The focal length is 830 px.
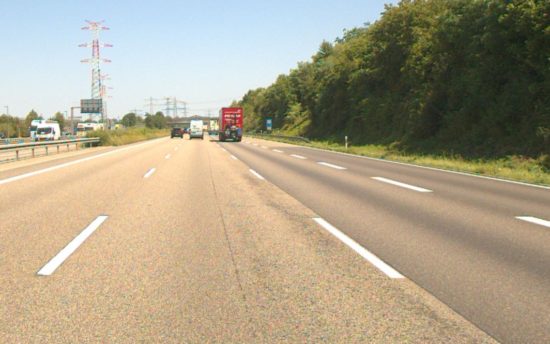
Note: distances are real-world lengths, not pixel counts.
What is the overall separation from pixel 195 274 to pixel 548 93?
30.3 m

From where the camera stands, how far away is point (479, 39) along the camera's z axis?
143 ft

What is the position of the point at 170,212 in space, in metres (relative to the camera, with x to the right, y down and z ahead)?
(-2.00, 0.74, 15.96)

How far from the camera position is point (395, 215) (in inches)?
623

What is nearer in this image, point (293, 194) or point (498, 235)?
point (498, 235)

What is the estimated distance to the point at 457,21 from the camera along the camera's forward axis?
4336cm

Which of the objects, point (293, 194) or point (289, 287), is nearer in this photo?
point (289, 287)

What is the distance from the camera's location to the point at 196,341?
630 centimetres

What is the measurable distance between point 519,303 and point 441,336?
157 centimetres

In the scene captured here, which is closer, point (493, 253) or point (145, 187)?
point (493, 253)

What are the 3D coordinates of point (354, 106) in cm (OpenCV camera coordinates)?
(715, -567, 7614)

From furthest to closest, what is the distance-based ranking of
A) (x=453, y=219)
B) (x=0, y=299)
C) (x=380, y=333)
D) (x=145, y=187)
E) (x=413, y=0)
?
(x=413, y=0), (x=145, y=187), (x=453, y=219), (x=0, y=299), (x=380, y=333)

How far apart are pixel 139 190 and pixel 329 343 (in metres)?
15.6

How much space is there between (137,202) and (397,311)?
11119 millimetres

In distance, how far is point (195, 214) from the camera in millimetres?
15375

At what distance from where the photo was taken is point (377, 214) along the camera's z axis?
15.6 meters

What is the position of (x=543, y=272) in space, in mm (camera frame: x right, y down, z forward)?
(2960, 1049, 9553)

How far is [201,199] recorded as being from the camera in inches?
740

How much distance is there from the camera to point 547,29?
120 ft

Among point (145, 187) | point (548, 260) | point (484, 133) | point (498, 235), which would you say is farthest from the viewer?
point (484, 133)

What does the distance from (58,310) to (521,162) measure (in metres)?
28.6

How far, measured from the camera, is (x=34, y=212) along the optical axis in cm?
1529

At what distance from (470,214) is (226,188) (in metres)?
8.34
